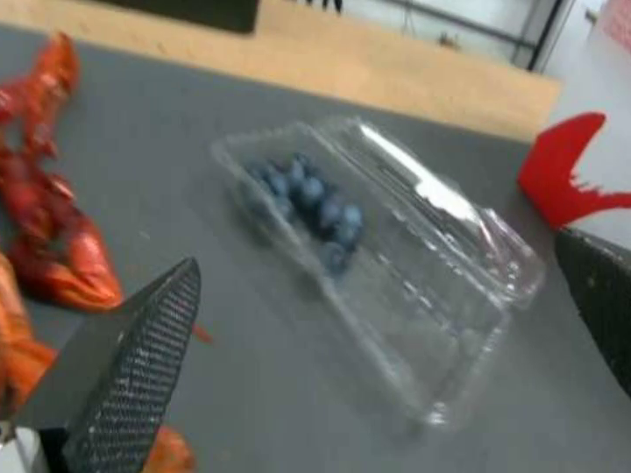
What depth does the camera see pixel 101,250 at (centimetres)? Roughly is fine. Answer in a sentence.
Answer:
Pixel 101,250 has a depth from the camera of 23 centimetres.
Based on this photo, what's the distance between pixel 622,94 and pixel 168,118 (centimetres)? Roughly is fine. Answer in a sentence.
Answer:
In the real scene, pixel 622,94 and pixel 168,118 are separated by 38 centimetres, point to point.
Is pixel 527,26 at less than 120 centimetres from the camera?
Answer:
no
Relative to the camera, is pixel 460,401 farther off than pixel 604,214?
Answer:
no
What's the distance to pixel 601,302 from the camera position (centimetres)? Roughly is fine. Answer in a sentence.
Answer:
Pixel 601,302 is at a depth of 9 centimetres.
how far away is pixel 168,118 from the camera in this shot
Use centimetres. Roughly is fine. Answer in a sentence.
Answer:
Pixel 168,118 is at a depth of 36 centimetres.
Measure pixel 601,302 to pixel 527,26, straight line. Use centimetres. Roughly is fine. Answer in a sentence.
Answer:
The direct distance between pixel 601,302 and pixel 527,26 works out to 337 centimetres.
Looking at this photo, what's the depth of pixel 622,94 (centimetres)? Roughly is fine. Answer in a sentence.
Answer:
The distance between the camera and pixel 622,94 comes out to 34 centimetres.
